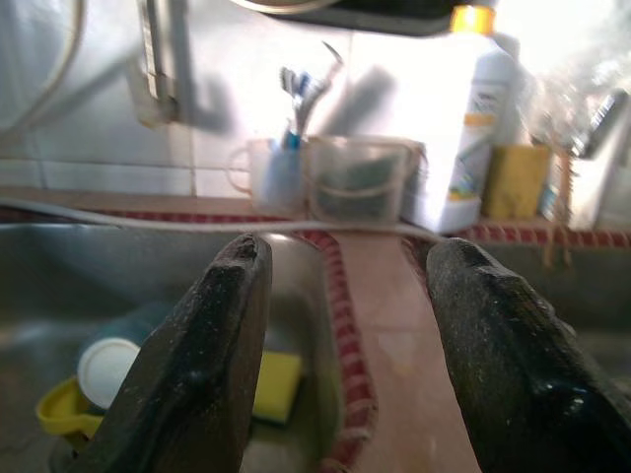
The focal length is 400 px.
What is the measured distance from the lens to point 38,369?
1.394 feet

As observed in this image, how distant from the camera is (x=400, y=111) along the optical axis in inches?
18.77

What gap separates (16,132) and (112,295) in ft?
0.727

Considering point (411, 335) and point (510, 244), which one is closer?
point (411, 335)

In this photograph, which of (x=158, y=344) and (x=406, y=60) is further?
(x=406, y=60)

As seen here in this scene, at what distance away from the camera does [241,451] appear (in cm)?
7.3

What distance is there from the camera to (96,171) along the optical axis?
48.8 centimetres

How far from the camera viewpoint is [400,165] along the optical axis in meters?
0.404

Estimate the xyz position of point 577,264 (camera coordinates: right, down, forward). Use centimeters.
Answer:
(31.1, 4.0, 46.4)

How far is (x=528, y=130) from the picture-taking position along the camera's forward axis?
0.437 metres

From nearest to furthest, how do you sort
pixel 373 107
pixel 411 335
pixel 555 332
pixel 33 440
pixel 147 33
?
pixel 555 332 < pixel 411 335 < pixel 33 440 < pixel 147 33 < pixel 373 107

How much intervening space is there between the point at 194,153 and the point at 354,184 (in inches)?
8.35

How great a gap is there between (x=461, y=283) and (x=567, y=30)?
499 mm

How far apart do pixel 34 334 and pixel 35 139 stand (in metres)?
0.226

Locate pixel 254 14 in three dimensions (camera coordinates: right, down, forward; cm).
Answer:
(-6.3, -23.4, 43.0)

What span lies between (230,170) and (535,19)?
390 millimetres

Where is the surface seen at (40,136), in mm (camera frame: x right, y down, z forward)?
(-320, -110, 468)

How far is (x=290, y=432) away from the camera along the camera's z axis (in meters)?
0.357

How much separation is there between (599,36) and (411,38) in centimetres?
20.2

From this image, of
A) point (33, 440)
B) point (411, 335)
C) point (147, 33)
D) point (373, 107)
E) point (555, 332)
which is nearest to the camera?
point (555, 332)

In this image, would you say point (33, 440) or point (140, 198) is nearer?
point (33, 440)

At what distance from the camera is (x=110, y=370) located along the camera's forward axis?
1.001ft

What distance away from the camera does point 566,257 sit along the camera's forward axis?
1.511 ft
